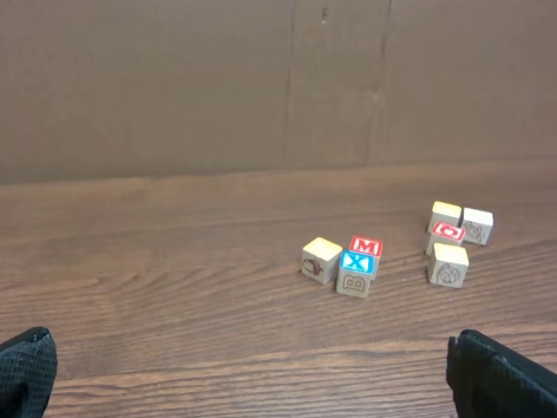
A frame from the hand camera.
Question: Is the gripper more to the left than the small wooden block at (449, 261) is? Yes or no?
Answer: yes

Question: Which way to the red-K block at (364, 246) from the tool tip, left or right?
Answer: right

Question: How far must the end effector move forward until its tips are level with the small wooden block at (449, 261), in cm? Round it.
Answer: 24cm

Question: Ignoring left-right and up-down, how far ahead of the fingers along the tool axis is the red-K block at (364, 246), in cm? Round it.
Answer: 27cm

